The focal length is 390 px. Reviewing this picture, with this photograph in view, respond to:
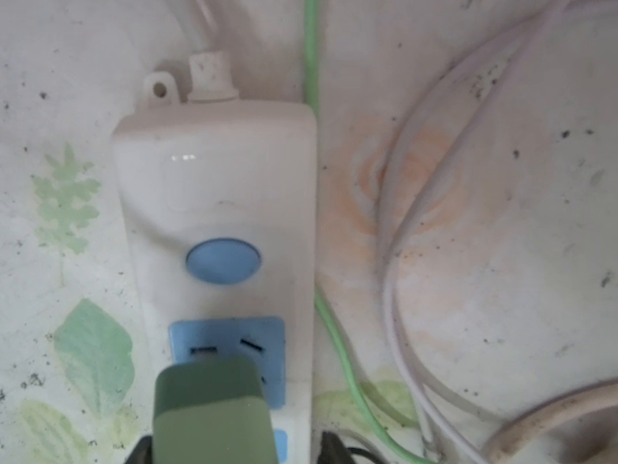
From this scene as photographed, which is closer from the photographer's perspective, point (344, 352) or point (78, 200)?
point (78, 200)

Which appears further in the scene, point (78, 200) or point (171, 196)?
point (78, 200)

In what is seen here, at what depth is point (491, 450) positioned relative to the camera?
18.3 cm

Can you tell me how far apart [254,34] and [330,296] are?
87mm

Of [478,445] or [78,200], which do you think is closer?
[78,200]

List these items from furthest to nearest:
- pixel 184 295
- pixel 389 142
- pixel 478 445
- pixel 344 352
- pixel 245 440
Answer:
pixel 478 445
pixel 344 352
pixel 389 142
pixel 184 295
pixel 245 440

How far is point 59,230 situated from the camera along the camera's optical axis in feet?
0.388

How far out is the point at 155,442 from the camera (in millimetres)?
78

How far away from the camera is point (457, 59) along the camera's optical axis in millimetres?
122

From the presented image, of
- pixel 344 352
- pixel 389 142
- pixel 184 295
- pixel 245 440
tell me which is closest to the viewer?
pixel 245 440

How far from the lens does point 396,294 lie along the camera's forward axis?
0.151m

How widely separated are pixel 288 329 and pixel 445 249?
0.215ft

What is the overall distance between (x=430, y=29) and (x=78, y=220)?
0.121m

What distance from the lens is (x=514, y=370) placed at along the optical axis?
0.572ft

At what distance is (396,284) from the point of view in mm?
149

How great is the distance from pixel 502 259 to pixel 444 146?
47mm

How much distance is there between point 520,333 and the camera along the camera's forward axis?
0.548 feet

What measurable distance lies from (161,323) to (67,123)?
2.51 inches

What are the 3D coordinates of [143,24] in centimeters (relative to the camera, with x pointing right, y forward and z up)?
(-4.7, 10.2, 5.4)

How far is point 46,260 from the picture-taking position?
12.1cm

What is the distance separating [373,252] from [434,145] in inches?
1.49

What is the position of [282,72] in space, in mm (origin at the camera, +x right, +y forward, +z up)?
(-9, 114, 43)

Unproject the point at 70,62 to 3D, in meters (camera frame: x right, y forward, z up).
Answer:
(-0.069, 0.101, 0.046)
